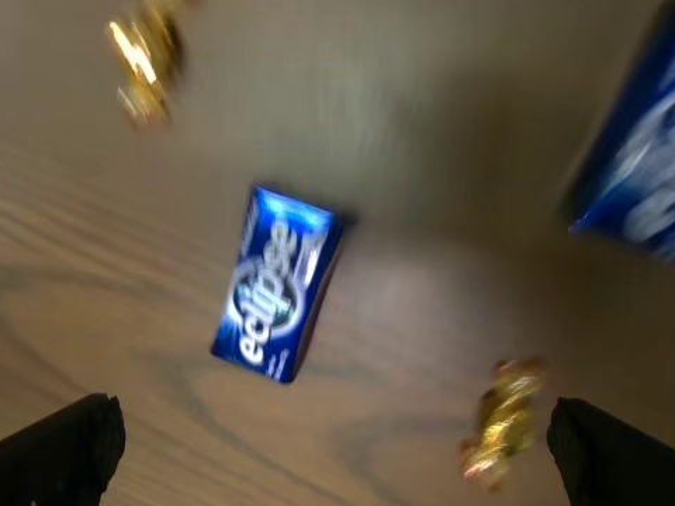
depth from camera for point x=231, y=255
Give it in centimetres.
20.7 centimetres.

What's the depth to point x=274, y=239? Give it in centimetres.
17.6 centimetres.

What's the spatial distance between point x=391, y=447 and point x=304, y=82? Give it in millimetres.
166 millimetres.

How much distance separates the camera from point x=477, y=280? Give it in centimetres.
18.7 centimetres.

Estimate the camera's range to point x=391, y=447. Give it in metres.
0.214 metres.

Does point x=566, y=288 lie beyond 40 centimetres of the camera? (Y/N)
N.

